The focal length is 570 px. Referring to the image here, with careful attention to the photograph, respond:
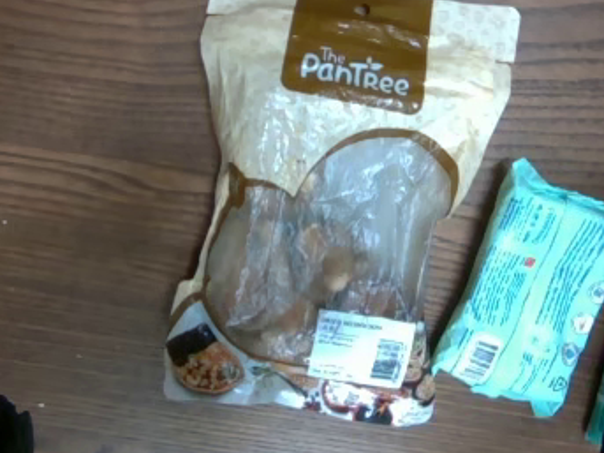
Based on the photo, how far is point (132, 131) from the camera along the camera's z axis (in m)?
0.308

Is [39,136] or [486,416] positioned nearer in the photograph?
[39,136]

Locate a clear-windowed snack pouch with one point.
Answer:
(330,210)

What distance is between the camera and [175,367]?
293 millimetres

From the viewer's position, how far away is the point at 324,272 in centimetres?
28.9

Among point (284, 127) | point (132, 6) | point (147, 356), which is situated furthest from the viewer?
point (147, 356)

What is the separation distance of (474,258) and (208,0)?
20.2 cm

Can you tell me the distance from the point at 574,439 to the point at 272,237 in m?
0.221

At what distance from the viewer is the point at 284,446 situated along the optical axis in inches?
13.08

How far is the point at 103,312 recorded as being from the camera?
319 mm

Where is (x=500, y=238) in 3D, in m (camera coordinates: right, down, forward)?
(0.103, 0.006, 0.295)

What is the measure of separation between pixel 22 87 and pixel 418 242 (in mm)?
224

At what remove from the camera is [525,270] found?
11.72 inches

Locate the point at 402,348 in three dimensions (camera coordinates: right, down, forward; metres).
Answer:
(0.050, 0.061, 0.287)

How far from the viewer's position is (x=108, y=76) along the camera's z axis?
30.4 centimetres

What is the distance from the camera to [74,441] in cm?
32.7

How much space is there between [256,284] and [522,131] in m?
0.168

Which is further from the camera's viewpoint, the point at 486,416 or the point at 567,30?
the point at 486,416
